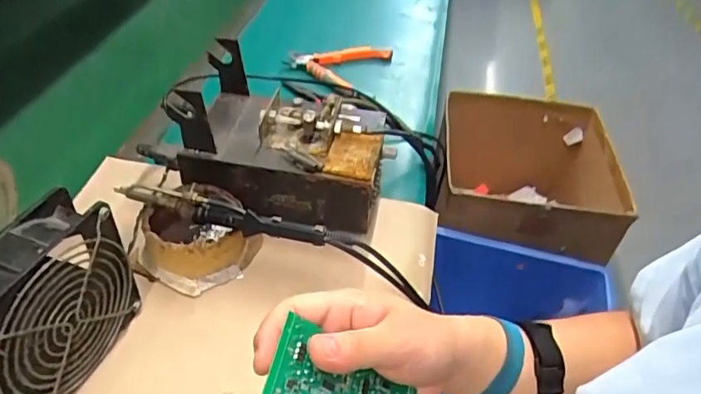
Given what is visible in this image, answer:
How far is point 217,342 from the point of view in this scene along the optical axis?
0.40 m

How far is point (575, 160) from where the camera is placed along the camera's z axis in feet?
4.67

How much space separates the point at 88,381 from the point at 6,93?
2.926 ft

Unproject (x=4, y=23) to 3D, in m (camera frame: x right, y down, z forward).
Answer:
(-0.637, -0.319, 0.962)

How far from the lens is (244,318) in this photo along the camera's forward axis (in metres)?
0.42

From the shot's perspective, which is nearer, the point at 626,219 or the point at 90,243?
the point at 90,243

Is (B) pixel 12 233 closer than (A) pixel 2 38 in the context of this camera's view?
Yes

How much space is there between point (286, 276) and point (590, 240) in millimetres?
872

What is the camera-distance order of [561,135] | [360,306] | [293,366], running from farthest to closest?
[561,135] > [360,306] > [293,366]

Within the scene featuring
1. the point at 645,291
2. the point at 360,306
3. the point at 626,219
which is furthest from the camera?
the point at 626,219

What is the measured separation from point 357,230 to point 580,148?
1.10 metres

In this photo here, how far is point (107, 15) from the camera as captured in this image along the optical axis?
1095 mm

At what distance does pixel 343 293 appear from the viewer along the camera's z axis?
1.137 ft

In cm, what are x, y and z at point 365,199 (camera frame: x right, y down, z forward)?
(1.4, 0.2, 46.2)

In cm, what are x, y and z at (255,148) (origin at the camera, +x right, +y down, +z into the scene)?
(-8.6, -4.4, 47.2)

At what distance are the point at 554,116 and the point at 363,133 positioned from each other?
0.99 m

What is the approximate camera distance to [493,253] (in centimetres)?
110.3

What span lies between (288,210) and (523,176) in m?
1.10

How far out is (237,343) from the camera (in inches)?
15.91

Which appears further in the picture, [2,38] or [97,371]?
[2,38]

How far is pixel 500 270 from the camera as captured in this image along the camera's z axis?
109.4 centimetres

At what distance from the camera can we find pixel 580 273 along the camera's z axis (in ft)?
3.57

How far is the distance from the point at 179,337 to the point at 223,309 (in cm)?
4.0
